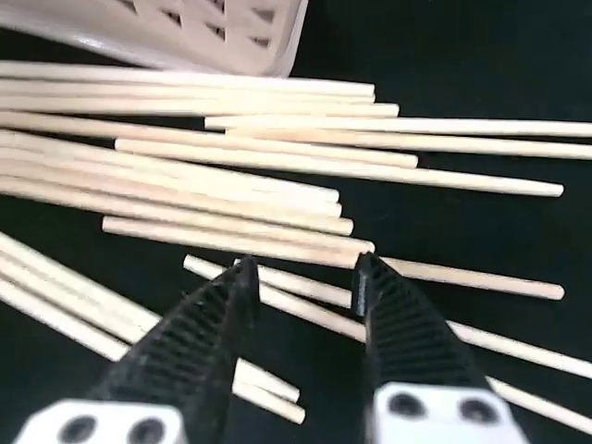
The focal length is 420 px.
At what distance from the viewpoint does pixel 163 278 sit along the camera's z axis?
164mm

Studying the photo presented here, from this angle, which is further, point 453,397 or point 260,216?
point 260,216

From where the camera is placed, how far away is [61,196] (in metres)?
0.164

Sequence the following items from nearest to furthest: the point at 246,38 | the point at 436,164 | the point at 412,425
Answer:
the point at 412,425 < the point at 246,38 < the point at 436,164

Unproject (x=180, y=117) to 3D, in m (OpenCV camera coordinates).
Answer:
(-0.046, -0.041, 0.175)

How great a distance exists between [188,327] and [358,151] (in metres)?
0.109

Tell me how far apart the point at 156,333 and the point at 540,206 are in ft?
0.558

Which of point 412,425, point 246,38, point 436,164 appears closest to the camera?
point 412,425

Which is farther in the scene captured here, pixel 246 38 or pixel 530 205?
pixel 530 205

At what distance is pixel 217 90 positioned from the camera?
175 mm

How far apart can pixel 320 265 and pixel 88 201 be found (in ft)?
0.311

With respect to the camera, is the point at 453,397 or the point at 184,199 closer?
the point at 453,397

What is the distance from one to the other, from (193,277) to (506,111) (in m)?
0.157

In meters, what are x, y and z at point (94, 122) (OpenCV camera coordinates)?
(-0.079, -0.038, 0.170)

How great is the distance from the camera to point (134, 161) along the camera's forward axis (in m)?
0.169

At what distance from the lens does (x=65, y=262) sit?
0.161 m

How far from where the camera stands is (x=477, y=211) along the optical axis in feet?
0.602

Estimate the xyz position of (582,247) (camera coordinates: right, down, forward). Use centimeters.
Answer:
(12.9, 1.4, 18.6)

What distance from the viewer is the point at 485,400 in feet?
0.256

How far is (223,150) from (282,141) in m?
0.025

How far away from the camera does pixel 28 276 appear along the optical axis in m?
0.157

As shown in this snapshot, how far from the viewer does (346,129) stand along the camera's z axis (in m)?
0.181
